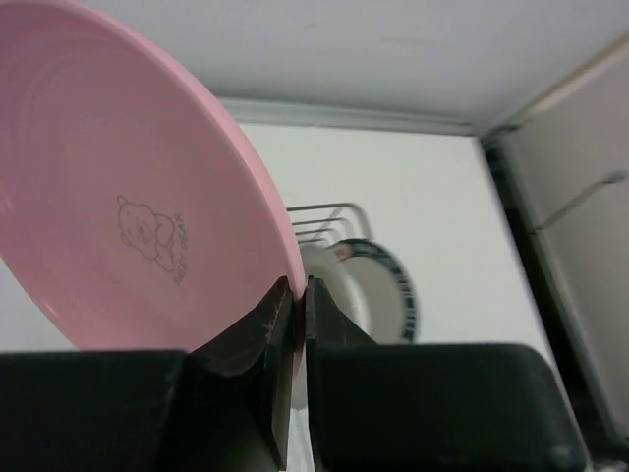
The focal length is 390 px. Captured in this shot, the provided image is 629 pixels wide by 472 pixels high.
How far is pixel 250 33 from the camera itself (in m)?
0.54

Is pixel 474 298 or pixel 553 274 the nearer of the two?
pixel 474 298

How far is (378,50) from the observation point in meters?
0.63

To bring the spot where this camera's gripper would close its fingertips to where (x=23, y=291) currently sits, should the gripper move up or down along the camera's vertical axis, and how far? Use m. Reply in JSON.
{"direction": "down", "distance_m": 0.044}

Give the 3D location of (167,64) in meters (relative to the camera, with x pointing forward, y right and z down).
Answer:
(0.128, -0.050, -0.057)

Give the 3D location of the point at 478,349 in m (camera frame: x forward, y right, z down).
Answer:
(0.034, 0.014, 0.010)

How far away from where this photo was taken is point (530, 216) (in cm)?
96.4

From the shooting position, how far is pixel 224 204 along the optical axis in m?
0.15

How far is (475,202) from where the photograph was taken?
32.28 inches

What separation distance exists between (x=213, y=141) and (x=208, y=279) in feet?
0.23

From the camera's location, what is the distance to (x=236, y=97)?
0.66 metres

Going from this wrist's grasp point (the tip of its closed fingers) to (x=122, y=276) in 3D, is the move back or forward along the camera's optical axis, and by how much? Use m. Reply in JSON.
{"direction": "forward", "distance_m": 0.053}

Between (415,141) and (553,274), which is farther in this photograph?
(553,274)

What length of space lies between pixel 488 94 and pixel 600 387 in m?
0.70

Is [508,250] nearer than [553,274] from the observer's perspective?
Yes

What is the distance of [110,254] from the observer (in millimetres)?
198

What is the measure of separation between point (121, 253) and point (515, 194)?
1.00m

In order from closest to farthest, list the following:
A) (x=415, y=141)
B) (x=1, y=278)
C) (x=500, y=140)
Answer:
(x=1, y=278)
(x=415, y=141)
(x=500, y=140)

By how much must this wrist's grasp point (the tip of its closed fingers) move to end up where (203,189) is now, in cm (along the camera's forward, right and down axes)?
(0.7, -4.0, -3.8)

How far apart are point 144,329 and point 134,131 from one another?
10.4 centimetres

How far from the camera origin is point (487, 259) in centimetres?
77.6

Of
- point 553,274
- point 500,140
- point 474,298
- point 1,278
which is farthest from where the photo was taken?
point 500,140

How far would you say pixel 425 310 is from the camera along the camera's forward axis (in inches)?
26.07

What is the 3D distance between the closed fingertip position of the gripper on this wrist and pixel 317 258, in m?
0.29

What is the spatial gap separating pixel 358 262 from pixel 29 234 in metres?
0.35

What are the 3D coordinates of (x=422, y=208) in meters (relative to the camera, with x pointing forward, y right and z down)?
(0.743, 0.200, -0.053)

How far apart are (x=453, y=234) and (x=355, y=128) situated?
0.28 meters
